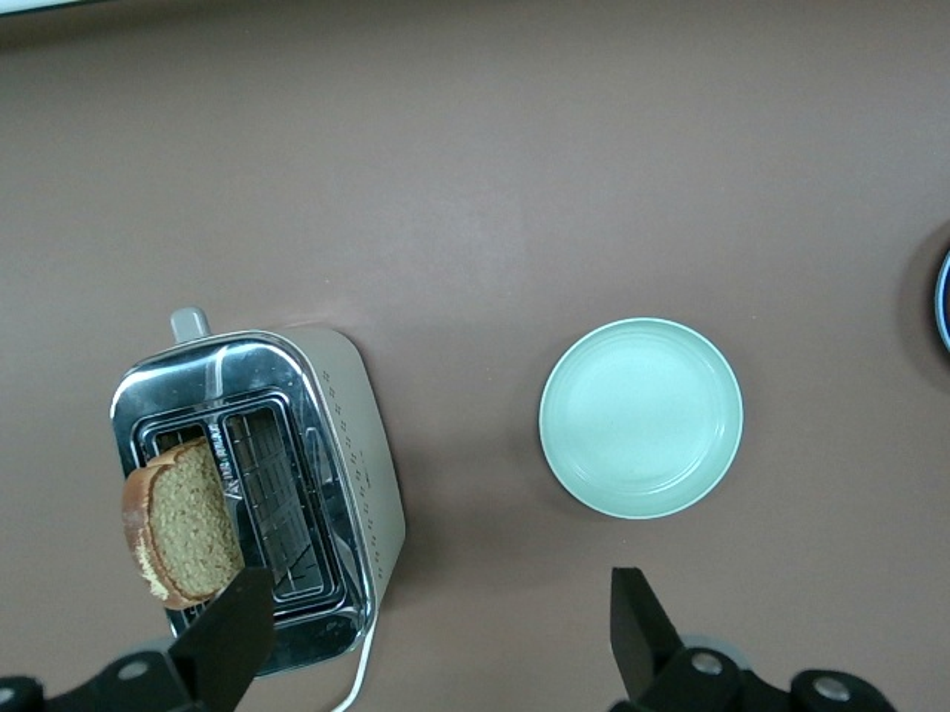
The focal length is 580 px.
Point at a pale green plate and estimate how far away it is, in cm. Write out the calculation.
Position in the image: (641, 419)
Edges: (538, 418), (742, 418)
Span in the image = 742 − 538 = 204 px
True span ≈ 20.1 cm
Distance from the camera = focal length × true span / span in the image = 580 × 20.1 / 204 = 57.1 cm
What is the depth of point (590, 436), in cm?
57.6
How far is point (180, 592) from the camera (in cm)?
37.0
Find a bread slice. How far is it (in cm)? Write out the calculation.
Position in the image: (186, 519)
Edges: (127, 544), (227, 511)
Span in the image = √((227 − 127)² + (544 − 511)²) = 105 px
True span ≈ 7.1 cm
Distance from the camera = focal length × true span / span in the image = 580 × 7.1 / 105 = 39.2 cm
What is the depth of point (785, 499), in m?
0.59
